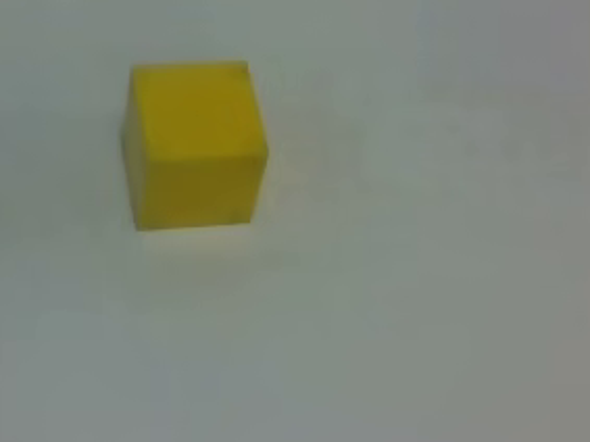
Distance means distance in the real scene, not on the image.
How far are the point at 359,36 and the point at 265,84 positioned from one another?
4.1cm

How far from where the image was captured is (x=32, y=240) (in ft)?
1.271

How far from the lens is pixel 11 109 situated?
415 mm

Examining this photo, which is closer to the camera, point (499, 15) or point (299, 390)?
point (299, 390)

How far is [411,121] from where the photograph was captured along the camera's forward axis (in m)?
0.432

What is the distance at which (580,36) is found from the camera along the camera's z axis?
0.464m

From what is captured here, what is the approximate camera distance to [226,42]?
17.44 inches

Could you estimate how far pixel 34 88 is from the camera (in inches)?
16.57

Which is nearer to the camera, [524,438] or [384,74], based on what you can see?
[524,438]

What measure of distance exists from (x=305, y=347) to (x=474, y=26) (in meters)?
0.148

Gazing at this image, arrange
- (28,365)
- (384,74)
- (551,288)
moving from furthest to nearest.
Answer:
(384,74) → (551,288) → (28,365)

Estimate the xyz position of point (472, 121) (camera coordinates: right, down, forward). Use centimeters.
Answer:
(5.9, -3.3, 43.5)

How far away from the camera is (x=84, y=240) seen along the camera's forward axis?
15.34 inches

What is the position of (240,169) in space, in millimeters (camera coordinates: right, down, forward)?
(-16, -15, 375)

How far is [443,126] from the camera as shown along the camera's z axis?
1.420 feet

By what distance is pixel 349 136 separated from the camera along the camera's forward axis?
42.5 cm

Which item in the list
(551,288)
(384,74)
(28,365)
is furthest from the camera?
(384,74)

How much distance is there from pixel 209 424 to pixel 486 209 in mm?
118

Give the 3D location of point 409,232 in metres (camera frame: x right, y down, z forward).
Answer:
(0.036, 0.003, 0.406)

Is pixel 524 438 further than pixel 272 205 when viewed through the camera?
No

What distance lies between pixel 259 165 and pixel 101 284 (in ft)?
0.198

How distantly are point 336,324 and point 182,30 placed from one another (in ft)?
0.412

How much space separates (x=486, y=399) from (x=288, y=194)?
3.45 inches
